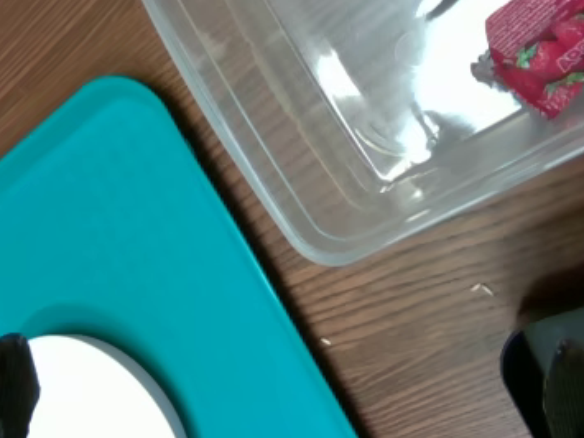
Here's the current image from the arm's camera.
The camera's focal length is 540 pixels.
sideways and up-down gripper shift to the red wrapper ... Right 10.9cm, up 3.3cm
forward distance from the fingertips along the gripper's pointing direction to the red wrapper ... 14.9cm
